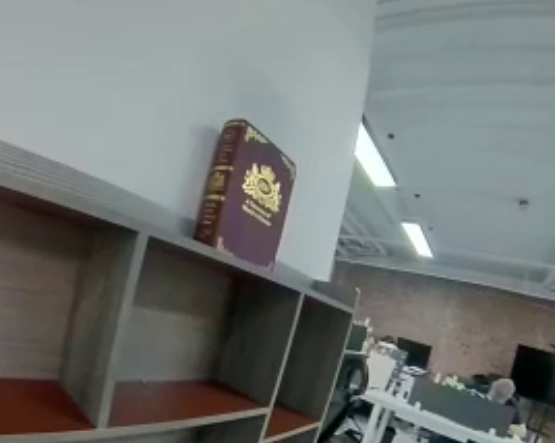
Query: depth of the book
In centimeters, please. Tell me briefly.
Result: 51.3cm from the camera.
